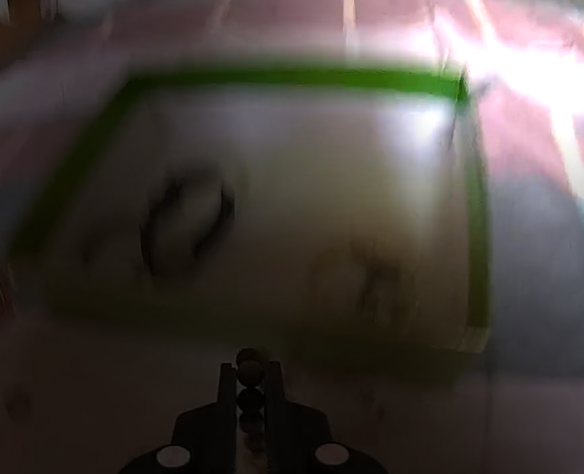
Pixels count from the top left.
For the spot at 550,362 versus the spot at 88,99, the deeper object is the spot at 88,99.
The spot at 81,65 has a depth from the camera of 52 cm.
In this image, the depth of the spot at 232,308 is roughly 18 cm.
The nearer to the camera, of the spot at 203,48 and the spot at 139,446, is the spot at 139,446.
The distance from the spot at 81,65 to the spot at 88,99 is 12 cm.
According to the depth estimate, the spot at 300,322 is 17 cm from the camera.
